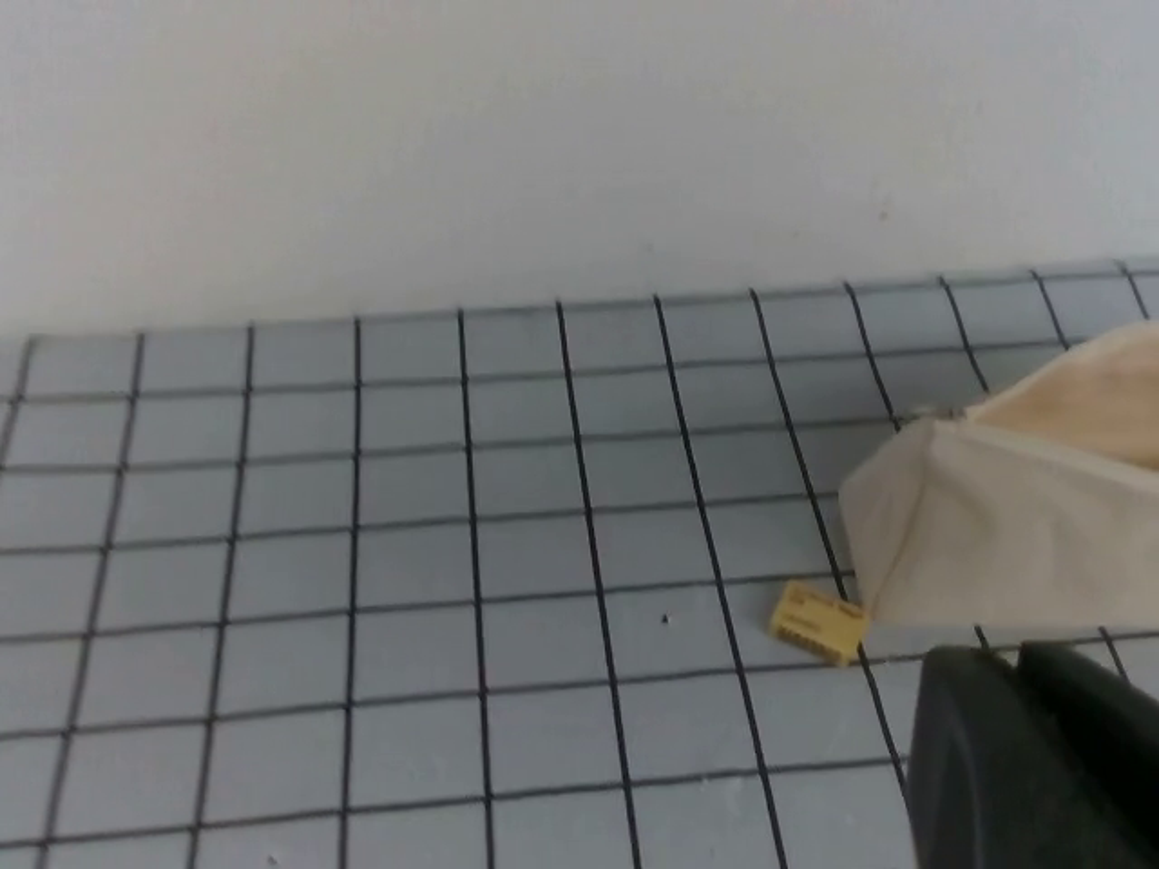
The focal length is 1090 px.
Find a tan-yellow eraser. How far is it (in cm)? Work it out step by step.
Location: (810, 620)
Edges: (779, 604), (859, 641)
Apparent size = sqrt((859 - 779)^2 + (641 - 604)^2) = 88 px
True size: about 3.4 cm
Depth = focal length * true size / apparent size = 1090 * 3.4 / 88 = 42.1 cm
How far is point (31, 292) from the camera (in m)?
0.517
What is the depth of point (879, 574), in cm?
43.0
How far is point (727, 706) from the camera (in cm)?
42.6
